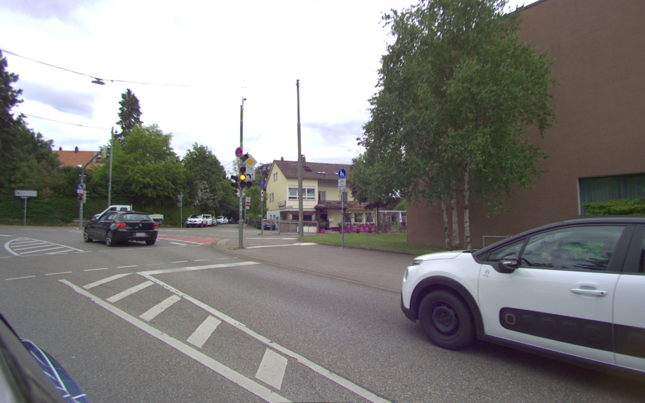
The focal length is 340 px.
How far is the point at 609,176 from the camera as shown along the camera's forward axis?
12267mm

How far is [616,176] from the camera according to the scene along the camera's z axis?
12095mm

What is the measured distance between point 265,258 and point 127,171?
32094mm

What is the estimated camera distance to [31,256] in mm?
10691

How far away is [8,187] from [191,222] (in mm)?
16295

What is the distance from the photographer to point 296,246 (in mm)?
14898

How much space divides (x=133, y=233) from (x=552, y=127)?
584 inches

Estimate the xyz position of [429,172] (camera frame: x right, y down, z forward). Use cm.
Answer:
(334, -82, 1003)

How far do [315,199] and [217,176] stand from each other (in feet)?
51.3

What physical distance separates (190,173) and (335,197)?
850 inches

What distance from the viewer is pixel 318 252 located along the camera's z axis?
12731 millimetres

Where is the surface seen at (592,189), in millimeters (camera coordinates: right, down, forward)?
(10469, -389, 12766)

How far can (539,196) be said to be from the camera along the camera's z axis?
13.6 metres

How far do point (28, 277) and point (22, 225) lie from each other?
3139 cm

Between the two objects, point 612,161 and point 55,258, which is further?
point 612,161

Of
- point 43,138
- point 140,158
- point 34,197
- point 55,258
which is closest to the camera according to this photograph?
point 55,258

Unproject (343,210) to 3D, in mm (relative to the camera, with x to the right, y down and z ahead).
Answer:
(3673, 1323, 47153)

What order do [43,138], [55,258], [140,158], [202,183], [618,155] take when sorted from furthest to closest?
[43,138]
[202,183]
[140,158]
[618,155]
[55,258]

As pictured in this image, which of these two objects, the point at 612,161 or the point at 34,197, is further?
the point at 34,197

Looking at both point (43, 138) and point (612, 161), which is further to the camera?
point (43, 138)

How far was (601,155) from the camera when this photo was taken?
12146 mm

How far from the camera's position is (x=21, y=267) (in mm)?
8629

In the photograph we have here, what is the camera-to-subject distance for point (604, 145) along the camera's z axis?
39.8ft
